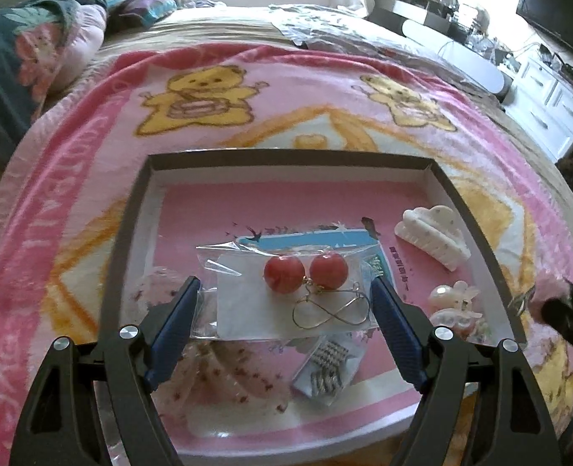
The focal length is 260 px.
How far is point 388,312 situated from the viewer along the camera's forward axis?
0.311ft

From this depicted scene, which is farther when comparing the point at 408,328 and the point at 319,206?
the point at 319,206

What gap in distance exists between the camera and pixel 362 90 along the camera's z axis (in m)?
0.408

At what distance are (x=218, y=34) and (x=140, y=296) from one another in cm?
79.9

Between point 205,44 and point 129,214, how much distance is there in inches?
17.55

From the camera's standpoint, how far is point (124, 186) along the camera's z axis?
22.3 cm

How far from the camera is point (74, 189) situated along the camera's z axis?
214 mm

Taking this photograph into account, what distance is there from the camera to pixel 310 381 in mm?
129

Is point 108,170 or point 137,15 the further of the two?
point 137,15

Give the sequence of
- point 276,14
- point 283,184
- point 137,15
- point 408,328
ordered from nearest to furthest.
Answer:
point 408,328, point 283,184, point 137,15, point 276,14

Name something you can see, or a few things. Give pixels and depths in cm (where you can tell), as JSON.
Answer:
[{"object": "TV", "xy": [567, 27]}, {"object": "pink bear-print blanket", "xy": [76, 200], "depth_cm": 20.7}, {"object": "dark-rimmed box", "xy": [286, 156], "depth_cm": 22.8}, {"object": "white dresser", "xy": [554, 95]}, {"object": "pearly bunny clip", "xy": [456, 307], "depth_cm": 16.2}]

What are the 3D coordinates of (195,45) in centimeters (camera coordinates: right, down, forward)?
(-18.6, -37.7, 40.0)

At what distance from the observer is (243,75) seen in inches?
15.25

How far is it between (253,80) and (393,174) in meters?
0.287

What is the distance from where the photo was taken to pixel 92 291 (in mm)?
162

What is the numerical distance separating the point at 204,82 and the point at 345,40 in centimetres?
50.7

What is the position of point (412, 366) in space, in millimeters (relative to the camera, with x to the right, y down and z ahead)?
(40, 43, 68)

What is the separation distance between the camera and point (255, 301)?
9.7 cm
